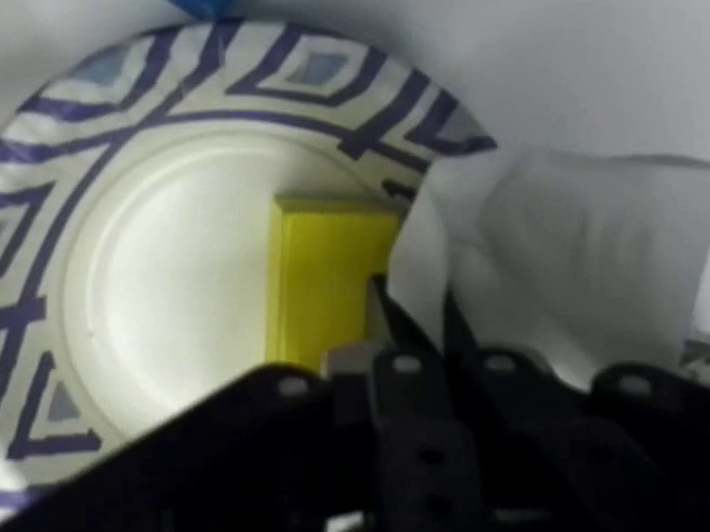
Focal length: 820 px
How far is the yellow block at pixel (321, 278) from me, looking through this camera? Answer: The yellow block at pixel (321, 278) sits about 199 millimeters away.
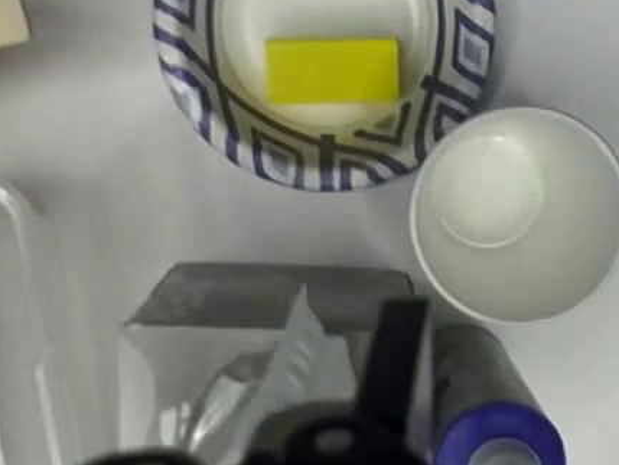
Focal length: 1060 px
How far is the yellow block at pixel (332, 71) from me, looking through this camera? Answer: The yellow block at pixel (332, 71) sits about 492 millimeters away.
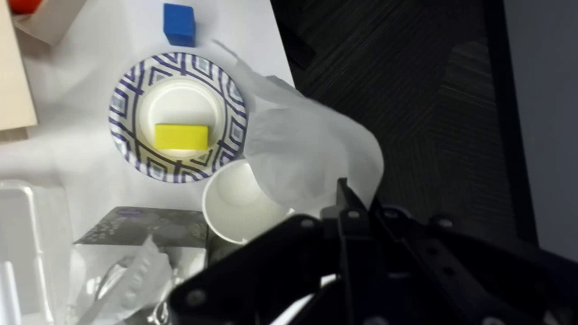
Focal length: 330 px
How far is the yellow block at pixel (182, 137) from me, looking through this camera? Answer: The yellow block at pixel (182, 137) sits about 401 millimeters away.
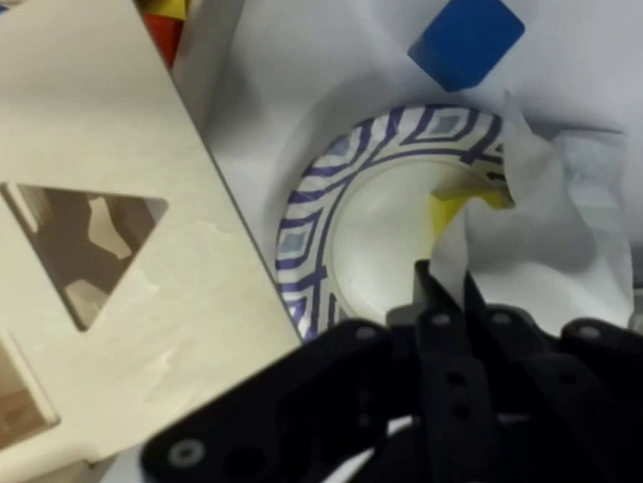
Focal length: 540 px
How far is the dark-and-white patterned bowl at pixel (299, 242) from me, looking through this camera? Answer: The dark-and-white patterned bowl at pixel (299, 242) sits about 284 millimeters away.
